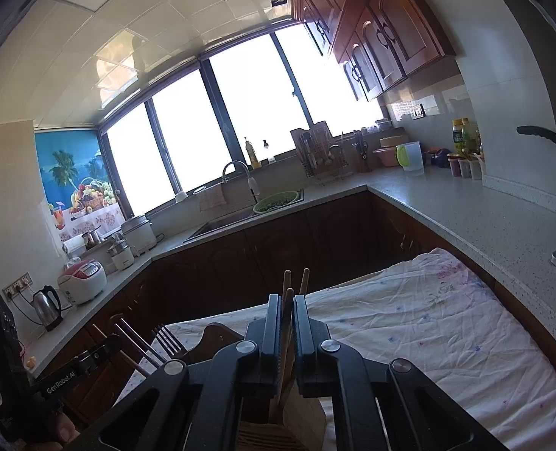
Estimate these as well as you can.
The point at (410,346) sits 27.3 cm from the camera.
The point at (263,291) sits 140.2 cm from the camera.
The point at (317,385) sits 6.2 cm from the camera.
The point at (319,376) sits 6.5 cm from the camera.
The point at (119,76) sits 133.0 cm from the camera.
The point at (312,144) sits 146.0 cm from the camera.
